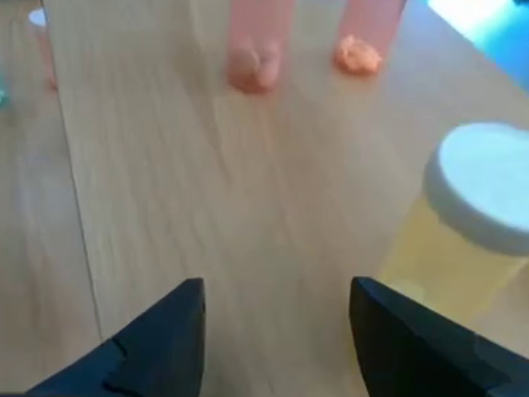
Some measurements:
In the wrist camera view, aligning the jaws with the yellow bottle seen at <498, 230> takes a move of 31 millimetres right and 27 millimetres up.
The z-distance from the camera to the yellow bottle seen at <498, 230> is 75 millimetres.
